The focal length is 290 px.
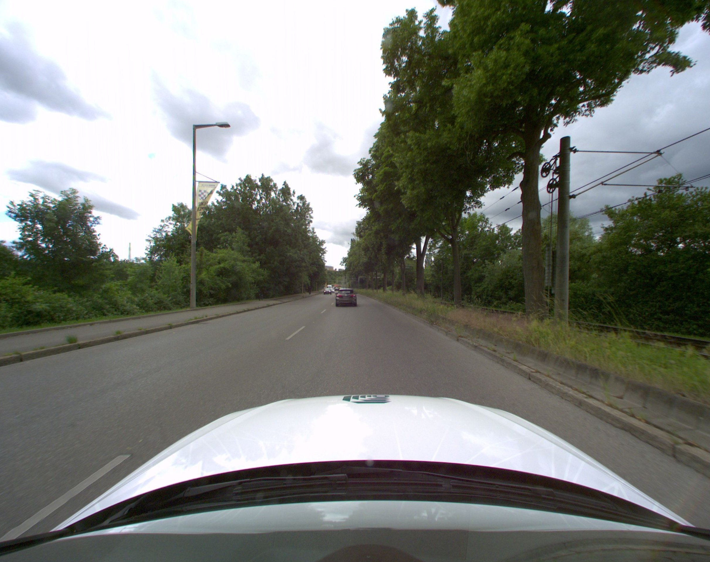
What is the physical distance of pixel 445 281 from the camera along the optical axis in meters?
53.9

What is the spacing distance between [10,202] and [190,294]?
9.56 m

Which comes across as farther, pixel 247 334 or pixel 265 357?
pixel 247 334

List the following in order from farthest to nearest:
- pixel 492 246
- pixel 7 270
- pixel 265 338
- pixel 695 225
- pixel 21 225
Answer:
pixel 492 246 > pixel 695 225 > pixel 21 225 > pixel 7 270 > pixel 265 338

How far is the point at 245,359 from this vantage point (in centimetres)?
620

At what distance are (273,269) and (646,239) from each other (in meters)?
37.8

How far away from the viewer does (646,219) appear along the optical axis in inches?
700

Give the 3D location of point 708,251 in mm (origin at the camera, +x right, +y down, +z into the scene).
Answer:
(19080, -1569, 14893)

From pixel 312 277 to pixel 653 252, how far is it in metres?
67.1

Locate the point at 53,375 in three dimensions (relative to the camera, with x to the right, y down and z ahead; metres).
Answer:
(-5.32, 1.64, 5.16)

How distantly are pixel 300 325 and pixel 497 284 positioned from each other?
3007 centimetres

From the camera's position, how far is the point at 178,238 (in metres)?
39.5

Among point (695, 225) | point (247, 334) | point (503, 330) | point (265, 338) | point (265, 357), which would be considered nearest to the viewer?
point (265, 357)

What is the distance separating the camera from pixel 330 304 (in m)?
26.1

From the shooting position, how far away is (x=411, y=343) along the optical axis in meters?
7.63

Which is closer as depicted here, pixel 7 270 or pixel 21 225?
pixel 7 270

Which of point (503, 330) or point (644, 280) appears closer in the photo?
point (503, 330)

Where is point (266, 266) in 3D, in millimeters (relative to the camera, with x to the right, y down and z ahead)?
(-10846, -1670, 35328)

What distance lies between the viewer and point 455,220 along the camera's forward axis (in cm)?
1686

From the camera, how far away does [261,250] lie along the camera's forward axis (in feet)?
132

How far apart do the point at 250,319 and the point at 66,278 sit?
27.6 ft

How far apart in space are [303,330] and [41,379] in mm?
6277

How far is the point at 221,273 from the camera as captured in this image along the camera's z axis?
75.5 ft
